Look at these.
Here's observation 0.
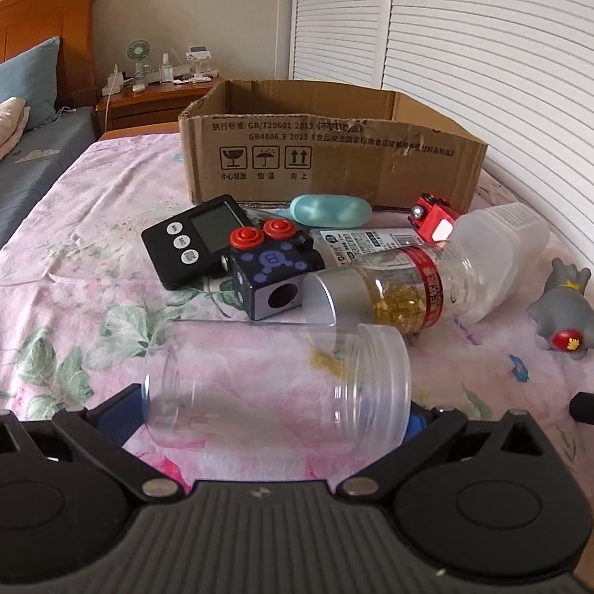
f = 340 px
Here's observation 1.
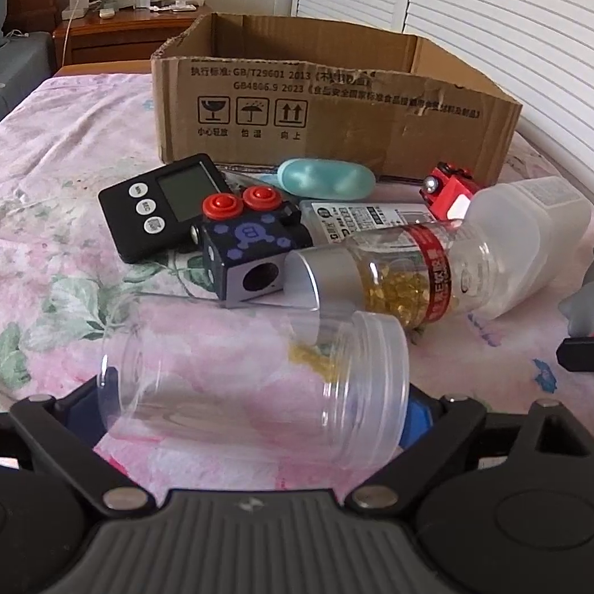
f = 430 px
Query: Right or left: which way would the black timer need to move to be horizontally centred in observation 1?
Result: right
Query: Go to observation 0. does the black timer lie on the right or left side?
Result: left
